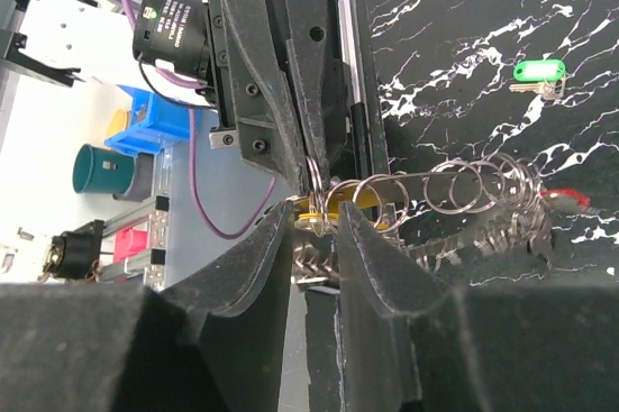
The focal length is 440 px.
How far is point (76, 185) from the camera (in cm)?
217.6
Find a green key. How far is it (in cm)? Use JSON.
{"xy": [547, 69], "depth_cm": 42.5}
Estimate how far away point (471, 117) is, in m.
0.473
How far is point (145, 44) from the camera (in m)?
0.294
